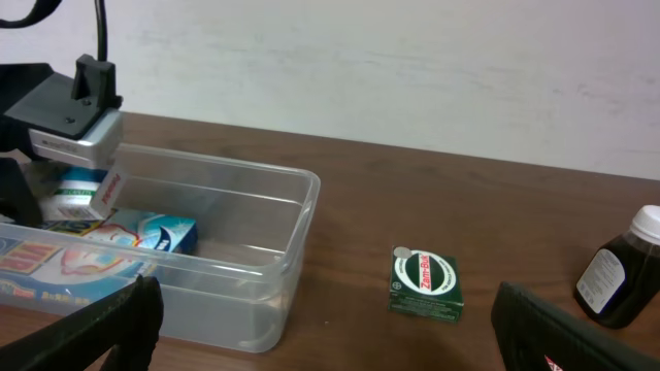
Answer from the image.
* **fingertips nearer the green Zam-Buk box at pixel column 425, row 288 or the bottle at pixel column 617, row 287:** the green Zam-Buk box
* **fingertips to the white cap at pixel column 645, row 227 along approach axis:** 15.8 cm
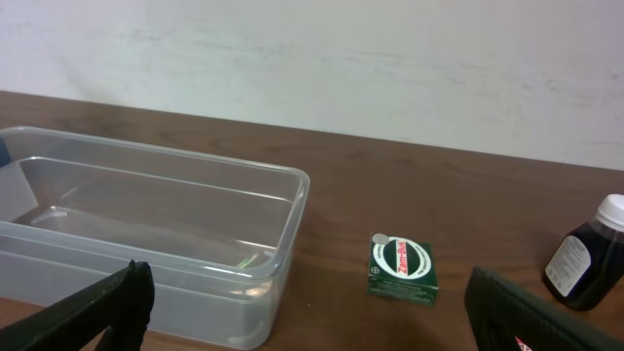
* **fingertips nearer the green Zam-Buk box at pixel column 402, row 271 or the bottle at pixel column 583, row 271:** the green Zam-Buk box
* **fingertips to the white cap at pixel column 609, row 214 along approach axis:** 15.8 cm
